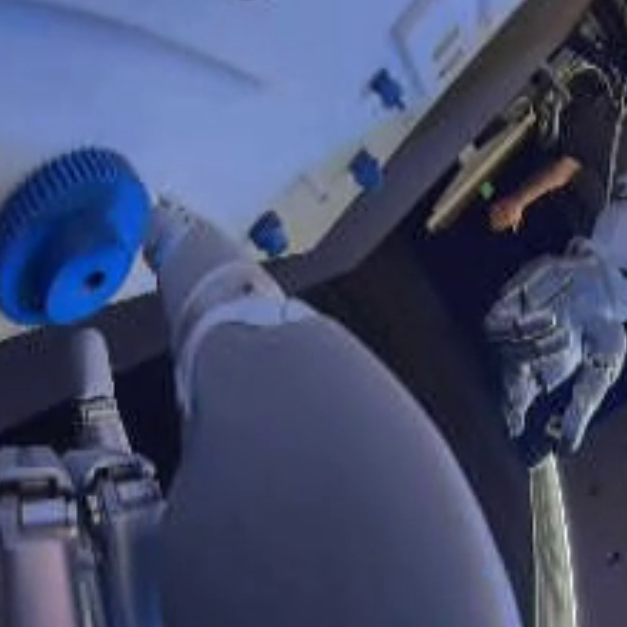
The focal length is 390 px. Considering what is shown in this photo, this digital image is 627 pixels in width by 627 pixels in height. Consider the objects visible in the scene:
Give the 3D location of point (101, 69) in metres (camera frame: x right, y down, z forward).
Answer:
(-0.051, -0.054, 0.085)

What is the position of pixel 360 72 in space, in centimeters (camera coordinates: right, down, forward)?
(3.0, -10.3, 20.1)

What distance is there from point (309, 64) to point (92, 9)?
0.356 feet

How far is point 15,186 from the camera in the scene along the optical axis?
85 mm

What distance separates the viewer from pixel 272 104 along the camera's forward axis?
163mm

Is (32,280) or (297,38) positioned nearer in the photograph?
(32,280)

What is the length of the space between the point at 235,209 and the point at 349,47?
0.298 ft

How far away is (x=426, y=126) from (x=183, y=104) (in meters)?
0.322

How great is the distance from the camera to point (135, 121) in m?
0.108

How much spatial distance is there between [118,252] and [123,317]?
0.117m

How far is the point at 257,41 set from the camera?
0.118 metres

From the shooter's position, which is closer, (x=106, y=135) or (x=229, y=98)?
(x=106, y=135)

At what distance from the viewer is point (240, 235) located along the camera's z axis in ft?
0.792

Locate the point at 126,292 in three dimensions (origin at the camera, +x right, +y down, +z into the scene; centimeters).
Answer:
(-9.6, -1.1, 18.5)

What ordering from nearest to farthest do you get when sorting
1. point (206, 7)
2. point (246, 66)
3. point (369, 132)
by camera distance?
1. point (206, 7)
2. point (246, 66)
3. point (369, 132)

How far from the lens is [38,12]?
0.060 m

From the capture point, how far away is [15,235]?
8.5 centimetres

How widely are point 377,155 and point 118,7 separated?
11.35 inches

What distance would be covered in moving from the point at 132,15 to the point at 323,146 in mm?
173

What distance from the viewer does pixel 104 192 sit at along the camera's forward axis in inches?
4.07

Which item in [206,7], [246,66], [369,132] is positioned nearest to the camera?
[206,7]

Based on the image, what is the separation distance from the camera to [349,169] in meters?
0.304
